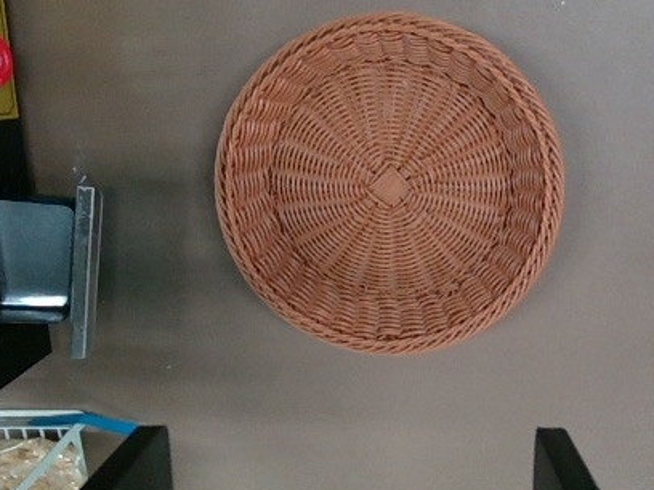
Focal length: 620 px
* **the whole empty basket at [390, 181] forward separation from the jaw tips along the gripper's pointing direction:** 0.410 metres
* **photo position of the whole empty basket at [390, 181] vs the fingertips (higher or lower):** Higher
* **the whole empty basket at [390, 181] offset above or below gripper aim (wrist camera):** Up 0.037 metres
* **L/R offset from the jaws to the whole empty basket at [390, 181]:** Right 0.003 metres
